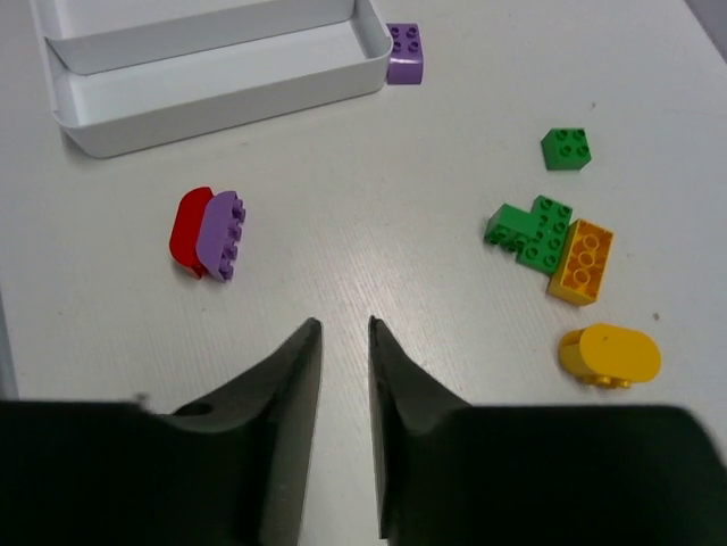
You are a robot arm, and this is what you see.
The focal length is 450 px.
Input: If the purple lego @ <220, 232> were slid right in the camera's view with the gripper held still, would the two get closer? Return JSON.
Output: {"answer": "yes"}
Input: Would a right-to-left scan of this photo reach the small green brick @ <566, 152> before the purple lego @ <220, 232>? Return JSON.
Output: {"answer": "yes"}
